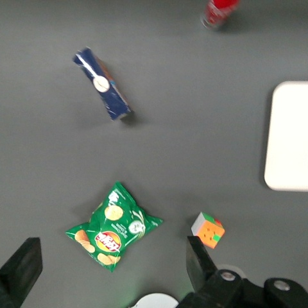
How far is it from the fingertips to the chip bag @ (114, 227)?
18 inches
